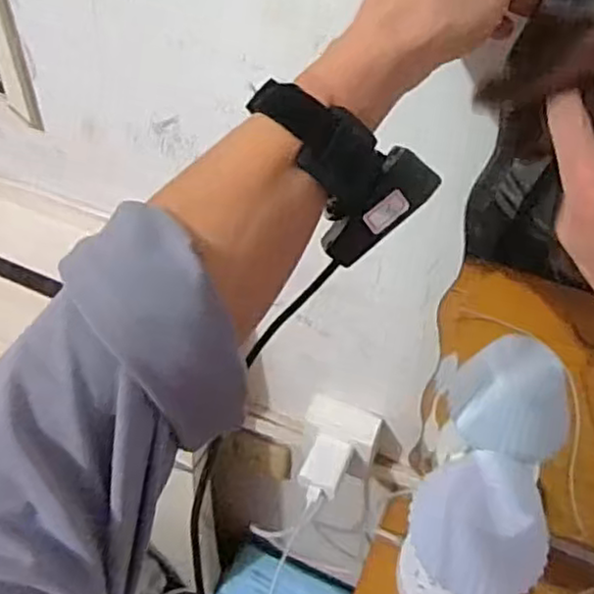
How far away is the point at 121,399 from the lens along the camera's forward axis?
0.889 feet

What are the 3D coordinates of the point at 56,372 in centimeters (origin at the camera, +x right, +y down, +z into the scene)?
(-9.0, 2.7, 26.9)

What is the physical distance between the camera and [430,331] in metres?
0.680

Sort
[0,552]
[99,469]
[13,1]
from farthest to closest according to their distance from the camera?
[13,1]
[99,469]
[0,552]

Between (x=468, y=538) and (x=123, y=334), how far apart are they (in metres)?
0.484

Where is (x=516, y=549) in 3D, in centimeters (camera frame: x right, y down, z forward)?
(19.8, 22.2, 65.4)

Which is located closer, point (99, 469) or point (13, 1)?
point (99, 469)

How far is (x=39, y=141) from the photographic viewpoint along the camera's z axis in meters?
0.750

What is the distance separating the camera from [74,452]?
10.48 inches

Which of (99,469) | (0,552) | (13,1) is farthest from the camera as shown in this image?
(13,1)

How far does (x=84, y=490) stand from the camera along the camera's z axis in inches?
10.40

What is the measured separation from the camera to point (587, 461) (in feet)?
2.997

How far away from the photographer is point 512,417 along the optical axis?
28.46 inches

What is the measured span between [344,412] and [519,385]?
21.8 centimetres

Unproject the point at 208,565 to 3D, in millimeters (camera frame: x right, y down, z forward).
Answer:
(-150, 447, 1262)

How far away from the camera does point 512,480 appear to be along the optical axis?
0.666 m

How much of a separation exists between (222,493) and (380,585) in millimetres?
518

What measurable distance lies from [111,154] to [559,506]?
69.5 cm

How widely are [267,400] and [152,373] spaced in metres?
0.693

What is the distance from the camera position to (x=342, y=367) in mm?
810

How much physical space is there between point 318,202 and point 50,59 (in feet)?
1.448
